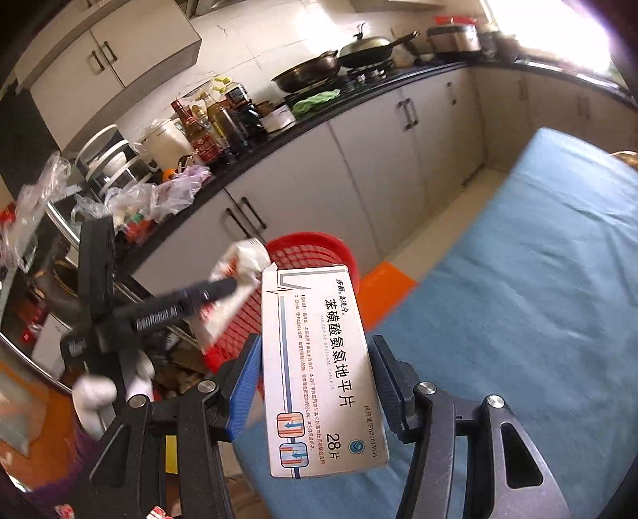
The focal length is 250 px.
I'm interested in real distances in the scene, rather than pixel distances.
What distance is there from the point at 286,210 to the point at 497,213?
63.7cm

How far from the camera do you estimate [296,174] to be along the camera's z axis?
0.708 m

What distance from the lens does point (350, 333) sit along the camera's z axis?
0.350ft

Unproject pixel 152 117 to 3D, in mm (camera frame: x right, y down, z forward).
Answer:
(-713, -692, 732)

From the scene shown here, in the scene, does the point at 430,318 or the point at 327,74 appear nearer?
the point at 430,318

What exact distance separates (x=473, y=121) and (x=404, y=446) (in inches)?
64.01

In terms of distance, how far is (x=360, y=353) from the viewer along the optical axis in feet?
0.327

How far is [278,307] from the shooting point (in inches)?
4.68

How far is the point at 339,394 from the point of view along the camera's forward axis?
88 millimetres

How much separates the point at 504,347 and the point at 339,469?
0.139m

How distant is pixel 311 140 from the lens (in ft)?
2.220

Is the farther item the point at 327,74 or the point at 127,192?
the point at 327,74

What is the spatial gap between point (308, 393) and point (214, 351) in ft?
0.680

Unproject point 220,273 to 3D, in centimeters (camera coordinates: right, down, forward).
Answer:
(-9.1, -0.1, 22.5)

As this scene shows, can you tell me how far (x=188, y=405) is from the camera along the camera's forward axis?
2.38 inches

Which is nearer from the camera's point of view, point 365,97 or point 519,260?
point 519,260

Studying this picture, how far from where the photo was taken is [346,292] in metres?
0.122
